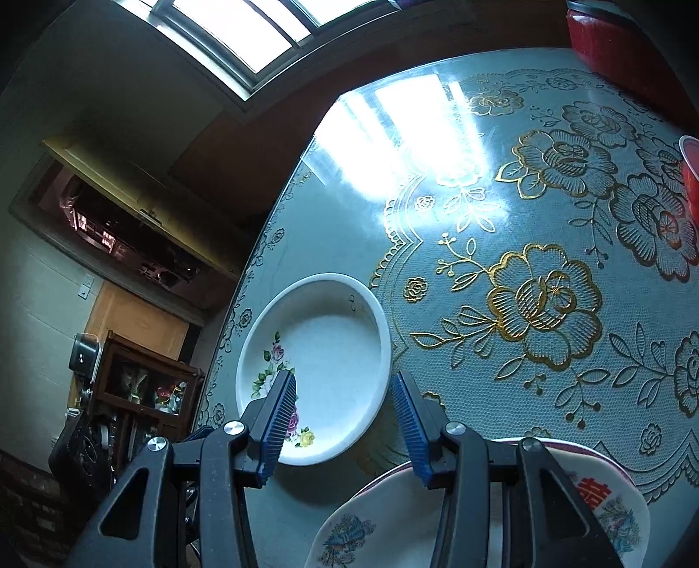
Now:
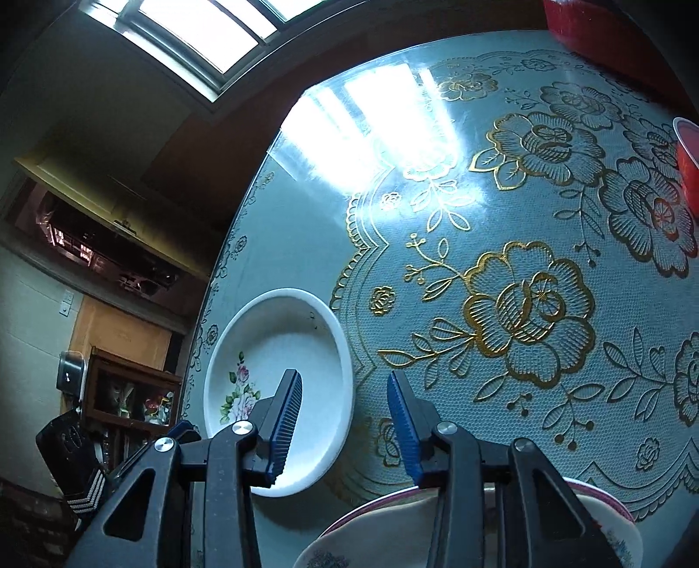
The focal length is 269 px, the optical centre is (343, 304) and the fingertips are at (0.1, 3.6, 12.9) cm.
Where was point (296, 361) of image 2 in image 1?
[333, 341]
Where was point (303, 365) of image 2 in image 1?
[340, 344]
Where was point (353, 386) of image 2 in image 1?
[390, 360]
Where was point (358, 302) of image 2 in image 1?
[393, 290]
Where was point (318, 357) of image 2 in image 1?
[355, 337]
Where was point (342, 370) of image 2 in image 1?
[380, 345]
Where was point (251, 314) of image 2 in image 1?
[290, 297]
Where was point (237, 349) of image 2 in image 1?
[274, 329]
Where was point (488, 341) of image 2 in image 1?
[508, 327]
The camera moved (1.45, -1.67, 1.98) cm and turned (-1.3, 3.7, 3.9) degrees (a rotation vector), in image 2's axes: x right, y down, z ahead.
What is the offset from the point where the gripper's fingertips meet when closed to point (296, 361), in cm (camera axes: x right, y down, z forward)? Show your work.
Match in image 1: (333, 341)
Lens distortion: small
With the camera's turn undone = (333, 341) rotated by (1.3, -3.7, -3.9) degrees = (318, 336)
Disparity in y = 336 - 361 = -25 px
Pixels from centre = 336 - 304 = 32 px
Depth = (focal length * move down - pixels from centre * move ahead) / disparity = (269 * (-1.67) - 32 * 1.98) / (-25) = (-449.23 - 63.36) / (-25) = -512.59 / (-25) = 20.5 cm
Right of the camera ~ -3.7 cm
Down from the camera ~ 4.5 cm
From the fingertips = (right, down, depth) - fingertips = (-3.7, 4.5, 20.5) - (0.1, 3.6, 12.9) = (-3.8, 0.9, 7.6) cm
Is that point where the fingertips would close? no
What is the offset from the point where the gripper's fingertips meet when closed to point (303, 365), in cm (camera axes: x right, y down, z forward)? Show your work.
Match in image 1: (340, 344)
Lens distortion: small
With the camera's turn undone = (340, 344) rotated by (1.3, -3.7, -3.9) degrees = (325, 339)
Disparity in y = 339 - 365 = -26 px
Pixels from centre = 339 - 304 = 35 px
Depth = (focal length * move down - pixels from centre * move ahead) / disparity = (269 * (-1.67) - 35 * 1.98) / (-26) = (-449.23 - 69.3) / (-26) = -518.53 / (-26) = 19.9 cm
Right of the camera = (x - centre x) * depth / focal length = (303 - 343) * 19.9 / 269 = -3.0 cm
Down from the camera = (y - centre y) * depth / focal length = (365 - 304) * 19.9 / 269 = 4.5 cm
From the fingertips = (right, down, depth) - fingertips = (-3.0, 4.5, 19.9) - (0.1, 3.6, 12.9) = (-3.1, 0.9, 7.0) cm
Is that point where the fingertips would close? no
